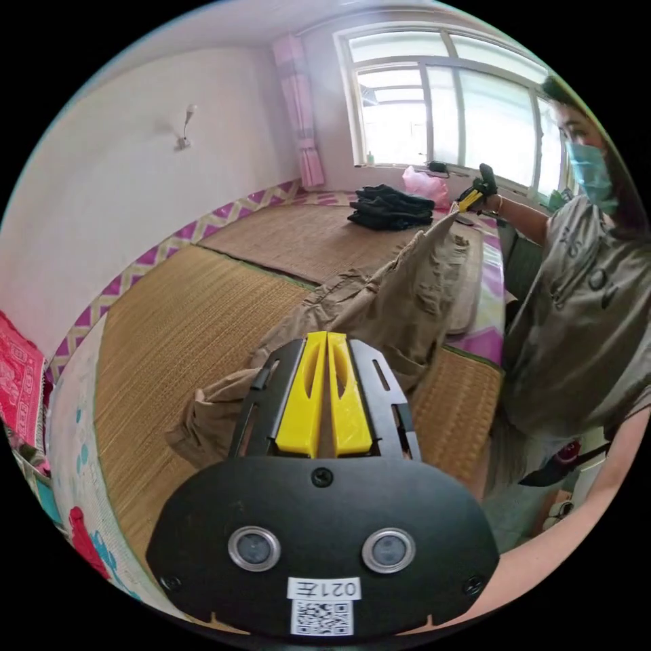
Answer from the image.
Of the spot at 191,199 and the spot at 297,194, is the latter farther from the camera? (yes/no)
yes
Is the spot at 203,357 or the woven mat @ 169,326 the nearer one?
The spot at 203,357 is nearer.
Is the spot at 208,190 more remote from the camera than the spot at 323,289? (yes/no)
yes
